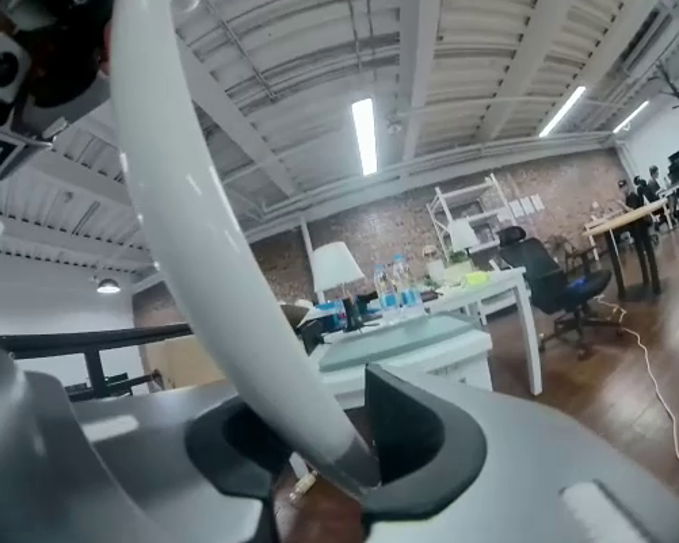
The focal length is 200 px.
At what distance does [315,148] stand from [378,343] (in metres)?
2.79

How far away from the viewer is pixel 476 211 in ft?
9.61

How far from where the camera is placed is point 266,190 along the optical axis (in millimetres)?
3027

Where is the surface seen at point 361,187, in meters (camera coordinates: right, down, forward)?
(0.366, -1.417, 3.285)

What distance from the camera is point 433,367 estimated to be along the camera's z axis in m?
0.30

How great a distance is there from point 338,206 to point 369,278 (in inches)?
53.10

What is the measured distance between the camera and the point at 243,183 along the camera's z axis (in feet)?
8.88

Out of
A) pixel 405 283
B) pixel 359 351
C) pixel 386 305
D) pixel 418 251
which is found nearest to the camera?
pixel 359 351

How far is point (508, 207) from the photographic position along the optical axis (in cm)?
237.7

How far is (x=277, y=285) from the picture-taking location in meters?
3.49

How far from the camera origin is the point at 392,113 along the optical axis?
7.203 feet

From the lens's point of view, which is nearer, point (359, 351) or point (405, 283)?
point (359, 351)

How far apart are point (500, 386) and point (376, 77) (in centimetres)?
297.5

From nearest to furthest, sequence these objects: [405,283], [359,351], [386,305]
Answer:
[359,351]
[405,283]
[386,305]

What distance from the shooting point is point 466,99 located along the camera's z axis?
2.00m

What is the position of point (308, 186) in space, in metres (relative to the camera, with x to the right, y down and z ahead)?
(-0.533, -1.458, 3.313)

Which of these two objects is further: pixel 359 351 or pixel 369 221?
pixel 369 221

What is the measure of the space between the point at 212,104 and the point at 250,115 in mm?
540

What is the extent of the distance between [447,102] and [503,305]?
2.86 meters

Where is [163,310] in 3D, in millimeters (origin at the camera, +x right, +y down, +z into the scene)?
(-4058, 934, 3838)

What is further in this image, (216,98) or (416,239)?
(416,239)

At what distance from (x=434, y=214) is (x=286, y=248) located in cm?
257.9

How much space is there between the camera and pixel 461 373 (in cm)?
31.4
